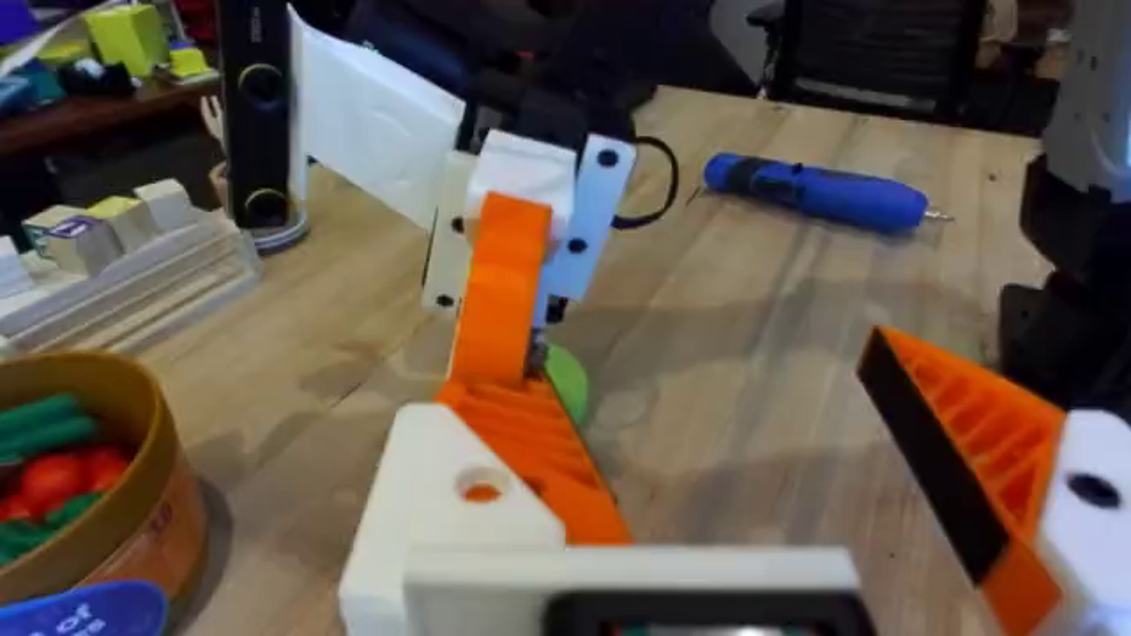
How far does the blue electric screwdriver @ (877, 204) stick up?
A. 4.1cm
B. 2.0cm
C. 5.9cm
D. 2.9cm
A. 4.1cm
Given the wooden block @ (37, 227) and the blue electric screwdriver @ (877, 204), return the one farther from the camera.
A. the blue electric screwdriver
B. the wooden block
A. the blue electric screwdriver
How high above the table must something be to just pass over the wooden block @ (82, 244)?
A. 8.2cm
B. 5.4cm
A. 8.2cm
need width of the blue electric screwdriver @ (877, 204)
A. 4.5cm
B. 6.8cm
A. 4.5cm
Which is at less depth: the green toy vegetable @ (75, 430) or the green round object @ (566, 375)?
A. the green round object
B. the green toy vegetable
B. the green toy vegetable
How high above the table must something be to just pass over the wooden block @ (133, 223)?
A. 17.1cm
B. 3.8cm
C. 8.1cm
C. 8.1cm
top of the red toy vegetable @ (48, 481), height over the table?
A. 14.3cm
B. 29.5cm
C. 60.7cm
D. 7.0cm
D. 7.0cm
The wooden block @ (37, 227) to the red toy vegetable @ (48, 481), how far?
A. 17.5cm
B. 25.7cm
B. 25.7cm
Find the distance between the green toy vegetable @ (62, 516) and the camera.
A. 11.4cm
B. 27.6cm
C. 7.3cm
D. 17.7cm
B. 27.6cm
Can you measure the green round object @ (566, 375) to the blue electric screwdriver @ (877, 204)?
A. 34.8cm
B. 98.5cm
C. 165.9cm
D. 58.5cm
A. 34.8cm
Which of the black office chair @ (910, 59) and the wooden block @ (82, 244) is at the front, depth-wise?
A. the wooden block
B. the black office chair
A. the wooden block
